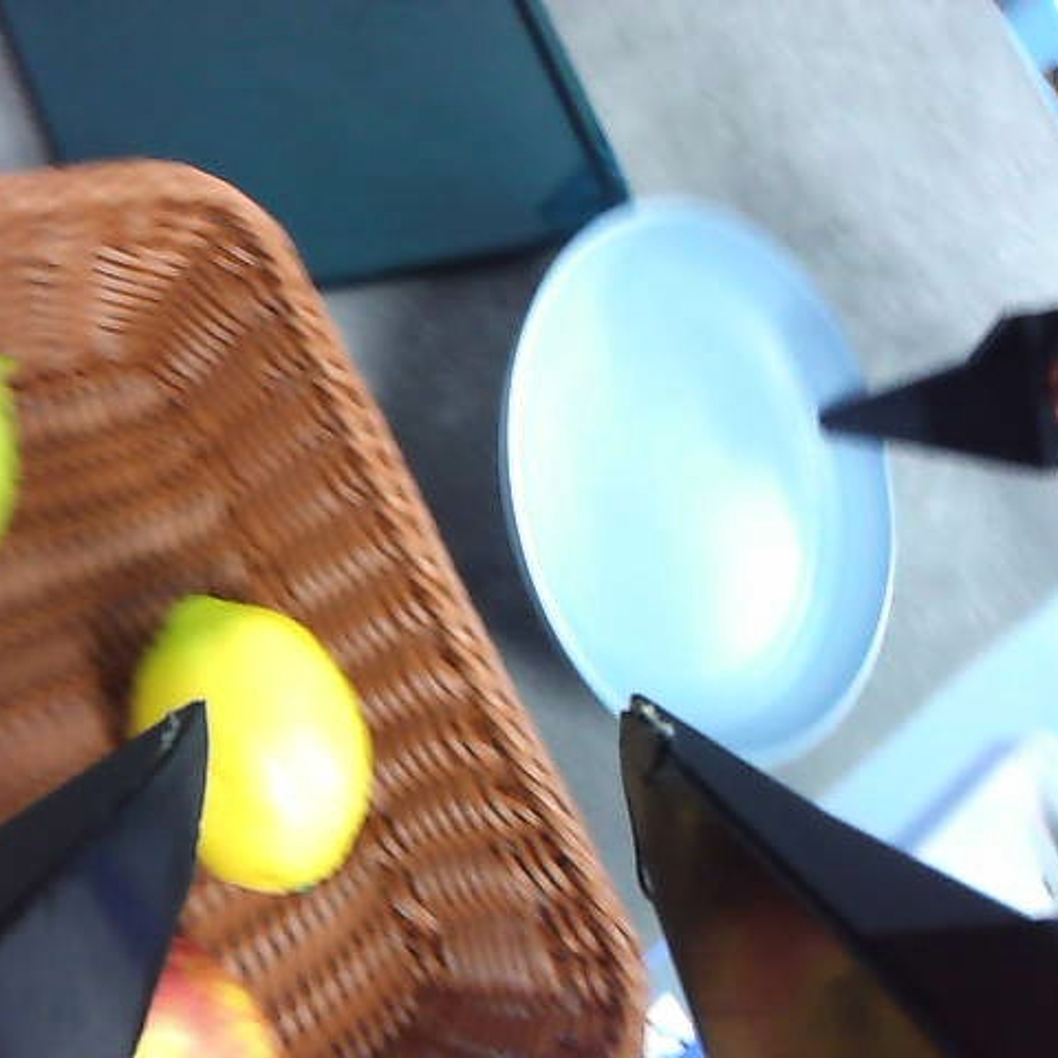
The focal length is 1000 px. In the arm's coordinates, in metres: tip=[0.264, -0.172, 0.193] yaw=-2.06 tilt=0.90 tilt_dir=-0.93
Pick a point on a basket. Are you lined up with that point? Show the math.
Basket: at (426, 662)
Going straight down, the gripper lands at: (110, 871)
Error right in the image: about 0.074 m
Error up in the image: about 0.056 m
Image right, in the arm's axes = (cos(yaw), sin(yaw)) = (cos(-2.06), sin(-2.06)) = (-0.470, -0.883)
Image up, in the arm's axes = (-sin(yaw), cos(yaw)) = (0.883, -0.470)
Move = error right * image right + error up * image up = 0.074 * (-0.470, -0.883) + 0.056 * (0.883, -0.470) = (0.015, -0.092) m
New position = tip + move = (0.264, -0.172) + (0.015, -0.092) = (0.279, -0.264) m
Length of the move = sqrt(0.015^2 + (-0.092)^2) = 0.093 m
Lined up (within 0.02 m)? 0.093 >= 0.02, so no
